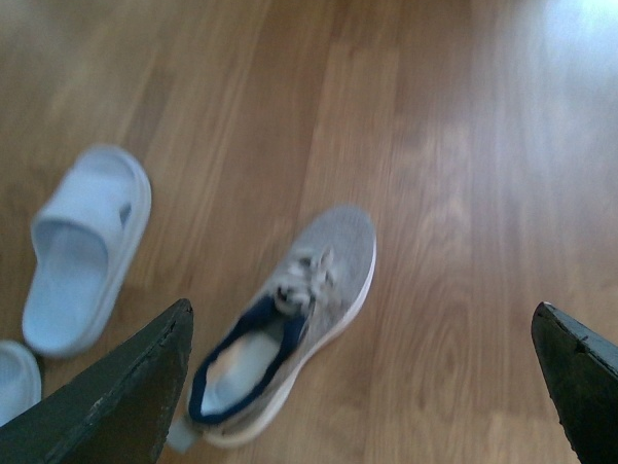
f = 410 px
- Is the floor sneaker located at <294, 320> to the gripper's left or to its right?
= left
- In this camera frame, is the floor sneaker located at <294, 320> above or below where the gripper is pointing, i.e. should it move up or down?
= down
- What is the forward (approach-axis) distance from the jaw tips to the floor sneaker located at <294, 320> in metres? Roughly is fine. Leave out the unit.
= 0.18
